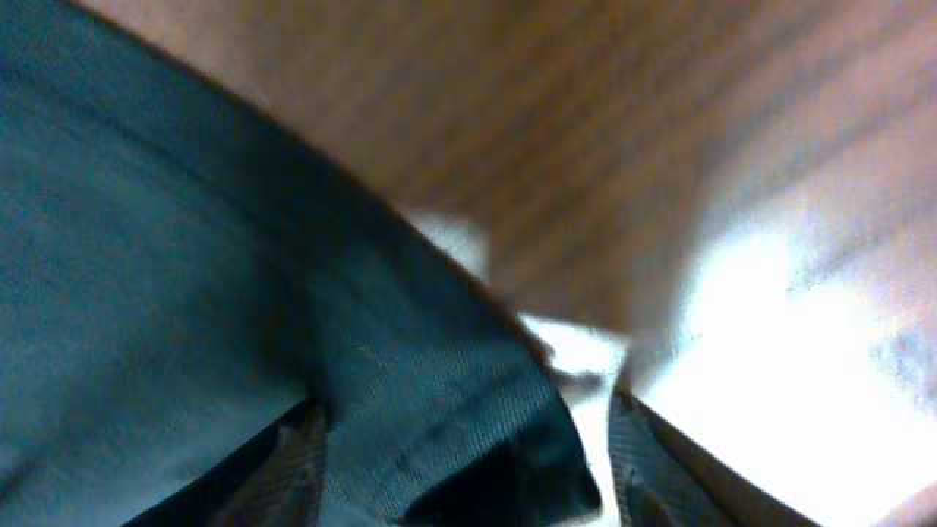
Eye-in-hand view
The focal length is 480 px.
please estimate depth for the dark fabric located at (x=223, y=290)
Estimated at 0.088 metres.
Is the target, the dark fabric located at (x=223, y=290), left or right of where the fingers are?
Should be left.
